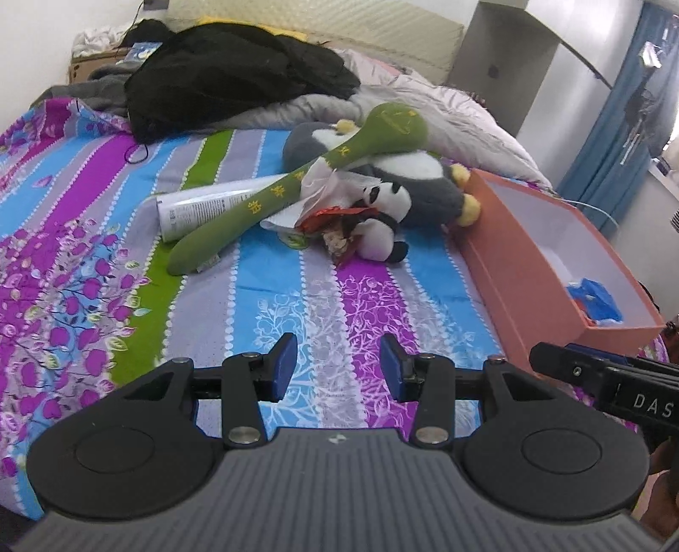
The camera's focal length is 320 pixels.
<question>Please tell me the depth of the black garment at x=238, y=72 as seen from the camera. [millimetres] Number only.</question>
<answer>495</answer>
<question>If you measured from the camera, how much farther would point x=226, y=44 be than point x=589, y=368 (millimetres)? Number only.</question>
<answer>389</answer>
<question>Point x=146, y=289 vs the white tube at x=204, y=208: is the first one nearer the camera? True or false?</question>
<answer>true</answer>
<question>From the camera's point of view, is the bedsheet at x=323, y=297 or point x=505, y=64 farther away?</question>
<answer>point x=505, y=64</answer>
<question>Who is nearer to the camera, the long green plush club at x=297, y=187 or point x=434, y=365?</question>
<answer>point x=434, y=365</answer>
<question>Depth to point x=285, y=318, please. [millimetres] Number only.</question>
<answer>319</answer>
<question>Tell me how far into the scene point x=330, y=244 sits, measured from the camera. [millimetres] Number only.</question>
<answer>389</answer>
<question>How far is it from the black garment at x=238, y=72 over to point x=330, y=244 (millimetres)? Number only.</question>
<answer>395</answer>
